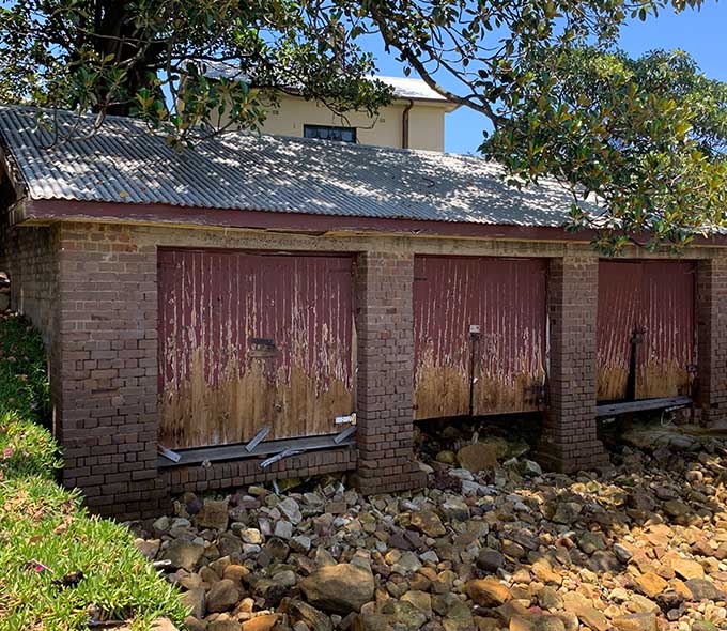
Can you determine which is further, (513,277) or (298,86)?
(298,86)

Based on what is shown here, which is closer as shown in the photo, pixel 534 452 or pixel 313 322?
pixel 313 322

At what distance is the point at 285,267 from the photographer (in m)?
7.43

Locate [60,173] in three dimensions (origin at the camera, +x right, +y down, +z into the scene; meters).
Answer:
(-2.75, -1.29, 6.28)

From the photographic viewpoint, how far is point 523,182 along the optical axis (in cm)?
980

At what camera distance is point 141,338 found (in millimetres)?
6480

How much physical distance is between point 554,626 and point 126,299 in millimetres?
4540

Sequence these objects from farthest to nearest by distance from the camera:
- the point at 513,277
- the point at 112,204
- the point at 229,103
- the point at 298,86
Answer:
the point at 298,86, the point at 513,277, the point at 229,103, the point at 112,204

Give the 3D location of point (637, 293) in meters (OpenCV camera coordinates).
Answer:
(3.90, -0.31, 9.84)

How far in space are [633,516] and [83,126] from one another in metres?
7.68

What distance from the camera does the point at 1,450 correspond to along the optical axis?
5156 mm

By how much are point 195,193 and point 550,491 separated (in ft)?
17.1

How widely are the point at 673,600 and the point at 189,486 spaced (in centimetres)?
453

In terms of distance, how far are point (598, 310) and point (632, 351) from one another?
908 millimetres

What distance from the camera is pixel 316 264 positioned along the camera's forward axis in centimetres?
760

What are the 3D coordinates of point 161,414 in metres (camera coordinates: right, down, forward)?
(-2.01, 0.99, 6.90)

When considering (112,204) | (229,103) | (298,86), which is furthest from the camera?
(298,86)

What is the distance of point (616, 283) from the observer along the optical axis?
962cm

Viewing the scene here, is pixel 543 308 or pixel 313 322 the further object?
pixel 543 308

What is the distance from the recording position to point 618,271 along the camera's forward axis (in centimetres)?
962

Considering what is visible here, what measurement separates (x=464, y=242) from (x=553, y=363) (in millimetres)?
2156

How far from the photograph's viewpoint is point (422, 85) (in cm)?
2061

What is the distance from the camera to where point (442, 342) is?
8422 millimetres
